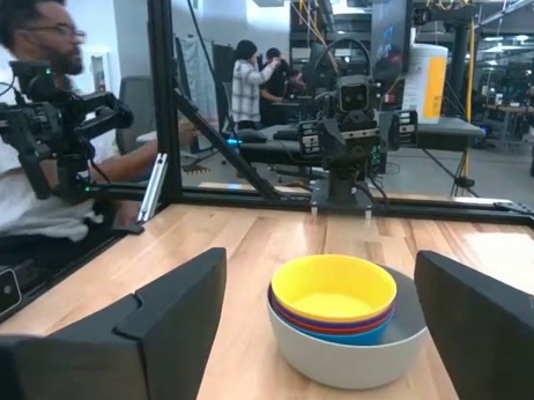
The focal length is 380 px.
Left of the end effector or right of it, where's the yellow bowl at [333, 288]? right
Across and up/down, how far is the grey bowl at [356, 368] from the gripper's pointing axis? 4.1 cm to the right, 18.7 cm down
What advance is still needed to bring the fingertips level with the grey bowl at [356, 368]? roughly 14.7 cm
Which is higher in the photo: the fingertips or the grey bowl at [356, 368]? the fingertips
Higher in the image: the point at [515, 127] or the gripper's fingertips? the point at [515, 127]
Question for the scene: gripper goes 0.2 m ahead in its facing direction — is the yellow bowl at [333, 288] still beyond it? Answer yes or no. yes
